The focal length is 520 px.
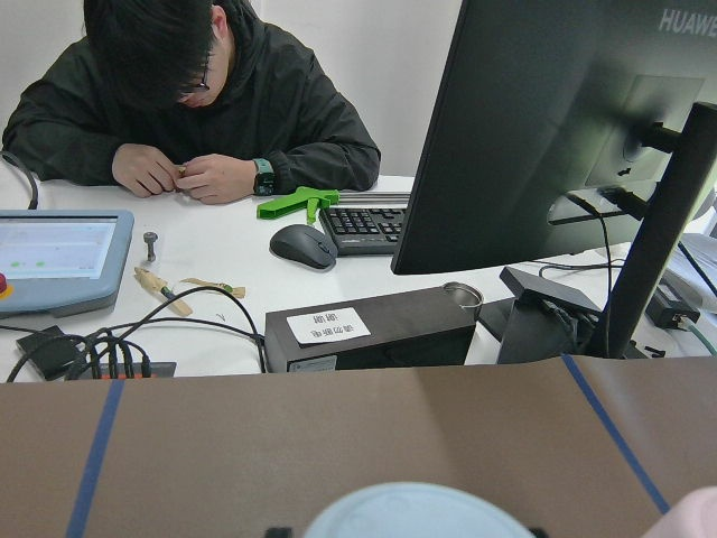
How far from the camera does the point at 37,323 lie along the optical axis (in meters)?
0.588

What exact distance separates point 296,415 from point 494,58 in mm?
326

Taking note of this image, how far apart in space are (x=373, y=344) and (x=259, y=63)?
67.5 cm

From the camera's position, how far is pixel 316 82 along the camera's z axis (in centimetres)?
100.6

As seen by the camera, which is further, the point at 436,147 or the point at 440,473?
the point at 436,147

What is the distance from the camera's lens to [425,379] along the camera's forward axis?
455 millimetres

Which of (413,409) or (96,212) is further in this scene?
(96,212)

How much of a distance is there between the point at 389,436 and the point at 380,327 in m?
0.179

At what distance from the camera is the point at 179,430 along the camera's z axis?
14.81 inches

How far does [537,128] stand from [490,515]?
0.379 metres

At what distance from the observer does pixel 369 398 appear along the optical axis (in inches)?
16.88

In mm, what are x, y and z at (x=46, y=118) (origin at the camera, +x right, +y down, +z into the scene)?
(-566, -269, 932)

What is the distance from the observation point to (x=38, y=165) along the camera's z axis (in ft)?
2.919

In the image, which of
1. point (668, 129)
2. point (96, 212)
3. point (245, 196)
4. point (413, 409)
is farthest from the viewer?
point (245, 196)

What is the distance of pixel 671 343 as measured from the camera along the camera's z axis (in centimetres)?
73.1

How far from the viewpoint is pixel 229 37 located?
3.106 feet

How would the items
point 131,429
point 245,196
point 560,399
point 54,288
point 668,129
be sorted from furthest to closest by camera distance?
point 245,196 → point 54,288 → point 668,129 → point 560,399 → point 131,429

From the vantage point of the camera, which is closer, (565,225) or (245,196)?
(565,225)

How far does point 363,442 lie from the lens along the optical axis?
0.391 metres

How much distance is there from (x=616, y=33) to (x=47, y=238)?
0.707 meters

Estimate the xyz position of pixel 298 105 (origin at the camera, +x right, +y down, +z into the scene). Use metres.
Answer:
(-0.119, -0.313, 1.004)

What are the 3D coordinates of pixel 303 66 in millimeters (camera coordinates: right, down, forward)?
(-109, -386, 996)

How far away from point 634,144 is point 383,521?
51.9 centimetres
